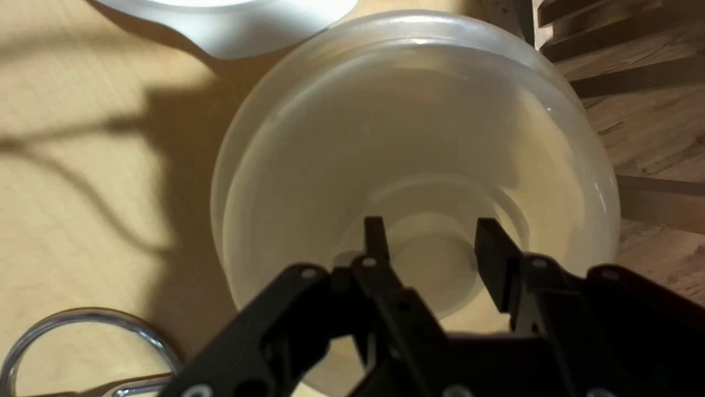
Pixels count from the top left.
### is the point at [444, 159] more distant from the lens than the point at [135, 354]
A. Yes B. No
B

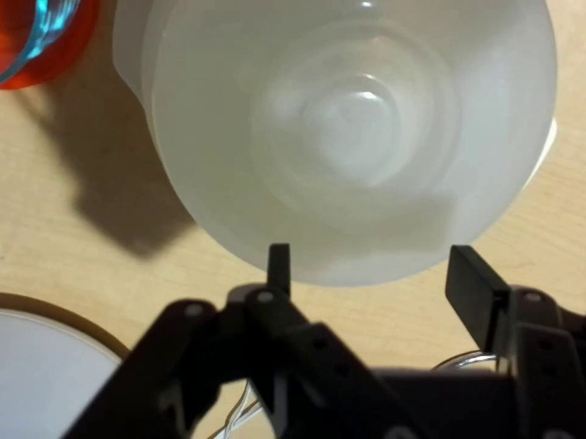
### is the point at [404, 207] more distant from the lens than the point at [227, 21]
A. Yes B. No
A

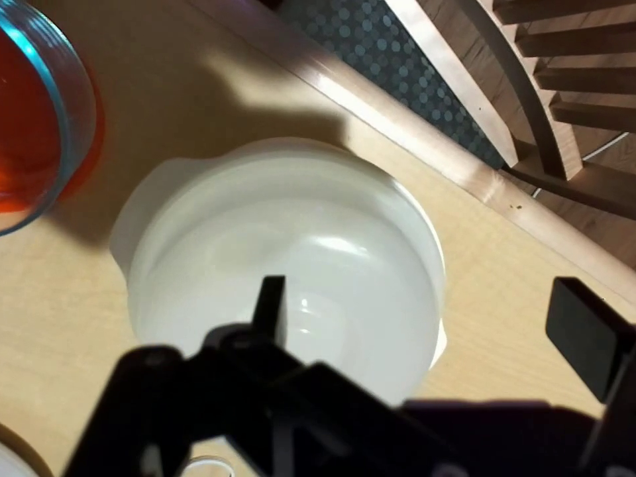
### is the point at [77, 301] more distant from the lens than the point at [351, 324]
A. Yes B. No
A

